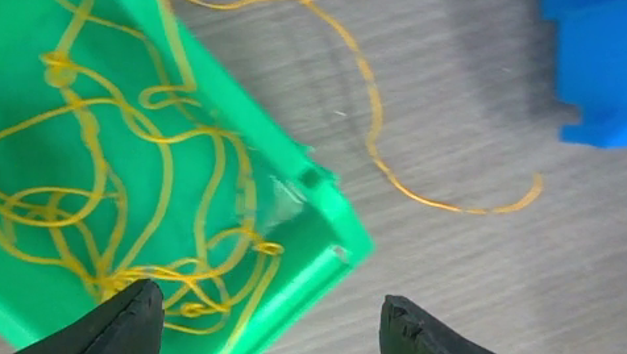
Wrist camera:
Which is the more distant of the point at <108, 255> and the point at <584, 269>?
the point at <584, 269>
What's the distance to the point at <459, 33> from the camera position? Give it in mm.
around 289 millimetres
Depth of the point at <460, 163> from the viewer? Give it in mm.
around 299 millimetres
please estimate depth for the point at <84, 21>
Give it in mm.
around 246 millimetres
Distance from the point at <108, 255> to the point at <352, 104>? Give it in mm.
around 137 millimetres
